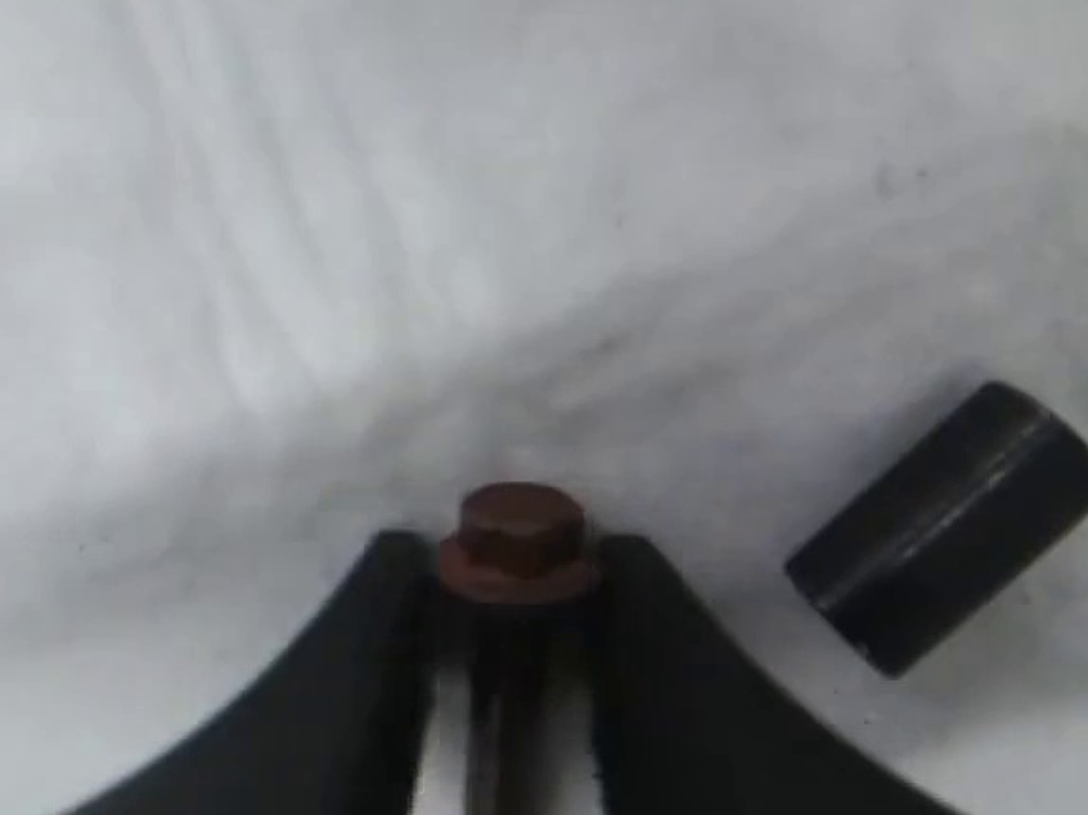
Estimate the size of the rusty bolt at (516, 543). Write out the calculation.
True span ≈ 1.7 cm
Edges: (444, 543), (584, 543)
Span in the image = 584 − 444 = 140 px
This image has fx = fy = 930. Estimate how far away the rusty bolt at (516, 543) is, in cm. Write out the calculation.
Distance = focal length × true span ÷ span in the image = 930 × 1.7 ÷ 140 = 11.3 cm
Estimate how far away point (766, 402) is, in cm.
11.9
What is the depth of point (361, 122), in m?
0.11
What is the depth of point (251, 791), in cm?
6.4
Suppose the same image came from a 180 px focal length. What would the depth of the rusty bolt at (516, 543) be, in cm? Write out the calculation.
Distance = focal length × true span ÷ span in the image = 180 × 1.7 ÷ 140 = 2.2 cm
